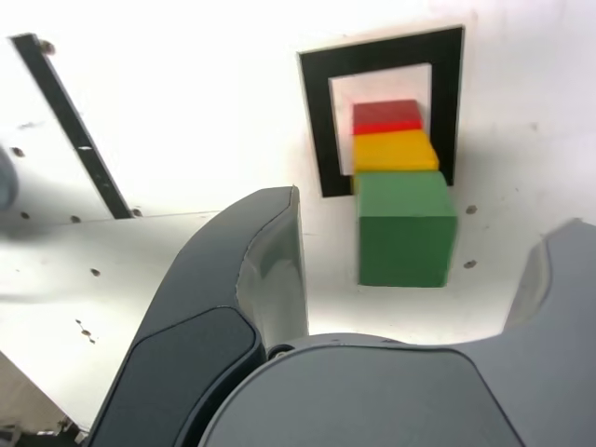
Input: What's the z-distance of the spot at pixel [114, 213] from the camera, in cm? Format: JSON
Output: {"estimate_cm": 32.2}
Input: The spot at pixel [291, 65] and the spot at pixel [177, 128]: distance, in cm? Format: JSON
Output: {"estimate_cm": 9.6}
Input: What is the distance between the camera and the spot at pixel [105, 327], in cm? Format: JSON
Output: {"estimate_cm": 42.8}
Input: For this image, is the spot at pixel [338, 66] less than 50 cm away from the camera? Format: JSON
Output: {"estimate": true}
Input: Camera-to-spot at pixel [177, 128] range, in cm? Format: JSON
Output: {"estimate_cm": 26.6}
Input: Which is nearer to us in this shot, the spot at pixel [142, 216] or the spot at pixel [291, 65]? Format: JSON
Output: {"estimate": "spot at pixel [291, 65]"}
